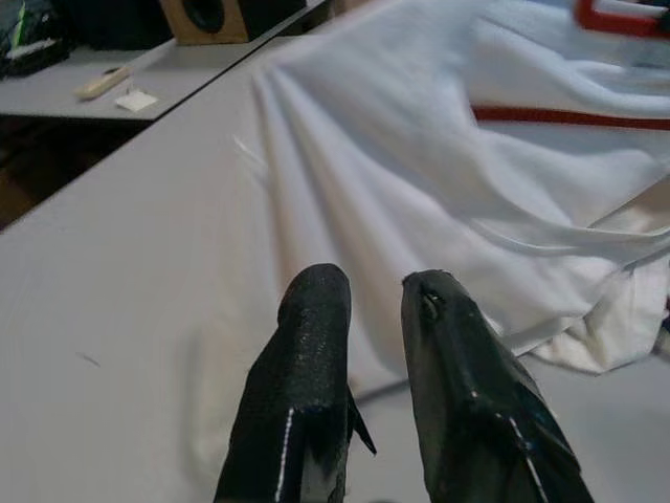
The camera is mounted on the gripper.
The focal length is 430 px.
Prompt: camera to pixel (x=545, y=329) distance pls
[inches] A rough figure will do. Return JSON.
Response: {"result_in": 11}

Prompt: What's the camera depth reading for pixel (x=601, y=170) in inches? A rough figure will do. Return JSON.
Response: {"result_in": 9}

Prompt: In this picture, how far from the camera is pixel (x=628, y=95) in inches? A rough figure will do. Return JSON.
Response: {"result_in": 8}

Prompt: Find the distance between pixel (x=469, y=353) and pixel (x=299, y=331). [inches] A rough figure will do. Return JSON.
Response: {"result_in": 1}

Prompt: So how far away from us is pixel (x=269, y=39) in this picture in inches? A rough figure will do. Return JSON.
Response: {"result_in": 36}

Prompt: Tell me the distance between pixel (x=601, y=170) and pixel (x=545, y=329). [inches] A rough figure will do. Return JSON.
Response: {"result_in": 4}

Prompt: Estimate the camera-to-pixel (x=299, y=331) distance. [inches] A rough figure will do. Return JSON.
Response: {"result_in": 3}

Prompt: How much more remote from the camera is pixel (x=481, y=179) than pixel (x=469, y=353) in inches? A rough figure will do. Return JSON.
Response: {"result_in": 6}

